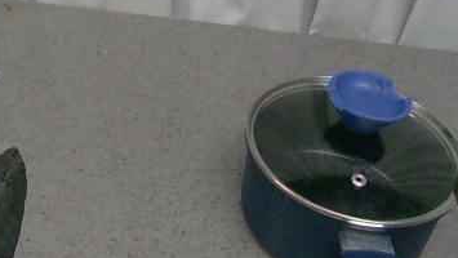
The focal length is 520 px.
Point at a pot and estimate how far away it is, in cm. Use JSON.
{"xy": [368, 234], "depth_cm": 33.8}
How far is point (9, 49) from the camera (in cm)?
65.6
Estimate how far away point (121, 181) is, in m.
0.47
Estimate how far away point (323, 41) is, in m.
0.71
